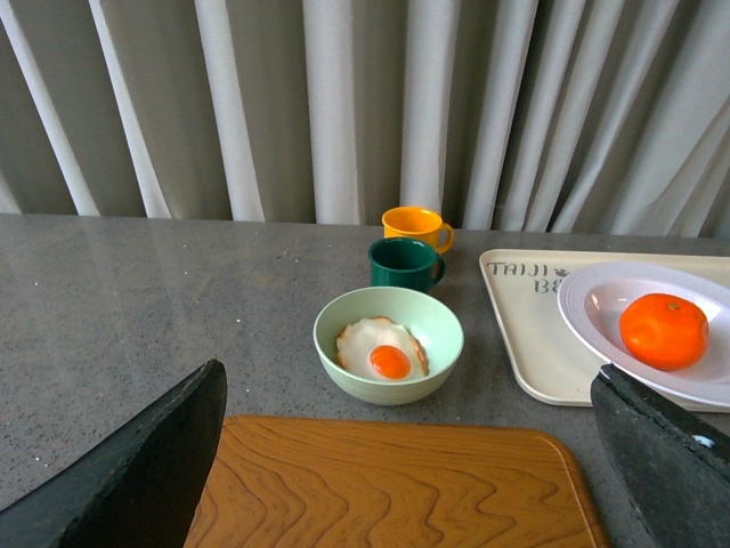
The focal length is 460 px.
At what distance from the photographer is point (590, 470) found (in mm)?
336

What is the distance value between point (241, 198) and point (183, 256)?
12.7cm

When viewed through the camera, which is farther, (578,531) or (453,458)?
(453,458)

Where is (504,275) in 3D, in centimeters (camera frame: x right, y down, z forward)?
(17.6, -0.6, 57.0)

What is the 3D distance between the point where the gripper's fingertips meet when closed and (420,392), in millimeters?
264

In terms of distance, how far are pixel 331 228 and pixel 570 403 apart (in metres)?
0.416

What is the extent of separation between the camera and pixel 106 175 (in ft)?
2.252

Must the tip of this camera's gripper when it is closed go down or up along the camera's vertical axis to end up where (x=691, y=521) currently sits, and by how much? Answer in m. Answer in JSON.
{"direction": "down", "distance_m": 0.017}

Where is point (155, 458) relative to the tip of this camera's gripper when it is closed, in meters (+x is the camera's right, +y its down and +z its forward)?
(-0.042, 0.007, -0.030)

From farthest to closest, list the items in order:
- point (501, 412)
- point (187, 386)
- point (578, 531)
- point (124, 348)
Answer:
point (124, 348)
point (501, 412)
point (578, 531)
point (187, 386)

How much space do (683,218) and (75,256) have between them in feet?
2.816

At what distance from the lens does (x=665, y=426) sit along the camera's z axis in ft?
0.251

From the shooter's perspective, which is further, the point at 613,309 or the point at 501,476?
the point at 613,309

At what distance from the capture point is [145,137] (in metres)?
0.607

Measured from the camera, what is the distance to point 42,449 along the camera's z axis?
1.150 ft

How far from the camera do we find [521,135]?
603 millimetres

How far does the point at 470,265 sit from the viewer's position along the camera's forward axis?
23.37 inches

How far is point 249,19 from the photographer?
0.540 metres

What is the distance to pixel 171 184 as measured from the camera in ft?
2.183

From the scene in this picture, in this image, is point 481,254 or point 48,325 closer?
point 48,325

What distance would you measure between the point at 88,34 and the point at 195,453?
69.6cm

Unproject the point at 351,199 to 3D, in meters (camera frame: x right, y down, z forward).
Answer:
(-0.018, -0.118, 0.663)

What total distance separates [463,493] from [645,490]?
25.3 cm

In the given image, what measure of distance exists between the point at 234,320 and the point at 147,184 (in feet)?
1.003

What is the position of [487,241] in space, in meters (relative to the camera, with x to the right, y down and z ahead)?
(0.176, -0.056, 0.651)

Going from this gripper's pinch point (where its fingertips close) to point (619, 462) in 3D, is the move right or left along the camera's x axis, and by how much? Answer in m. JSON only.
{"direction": "right", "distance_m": 0.041}

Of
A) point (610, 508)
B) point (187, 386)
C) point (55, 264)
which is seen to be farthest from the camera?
point (55, 264)
